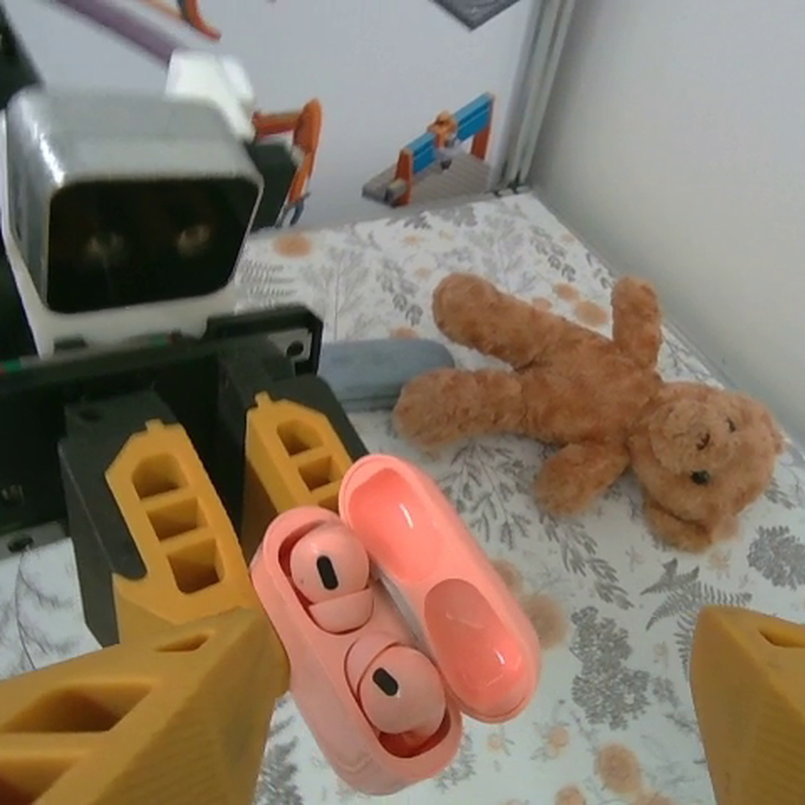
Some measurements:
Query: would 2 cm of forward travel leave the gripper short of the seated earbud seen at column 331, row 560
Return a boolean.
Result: True
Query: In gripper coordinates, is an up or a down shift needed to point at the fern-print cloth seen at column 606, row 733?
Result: Down
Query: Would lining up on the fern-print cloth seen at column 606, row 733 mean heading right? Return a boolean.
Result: True
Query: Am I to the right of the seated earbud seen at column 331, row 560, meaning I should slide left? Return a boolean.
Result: True
